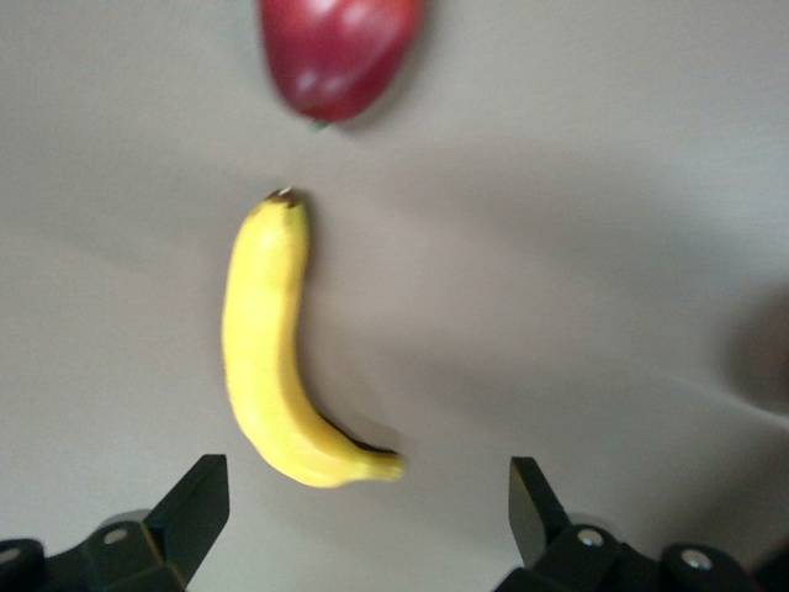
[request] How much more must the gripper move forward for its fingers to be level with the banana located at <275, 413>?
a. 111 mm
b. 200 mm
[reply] a. 111 mm
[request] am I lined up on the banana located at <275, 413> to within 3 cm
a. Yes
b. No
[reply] b. No
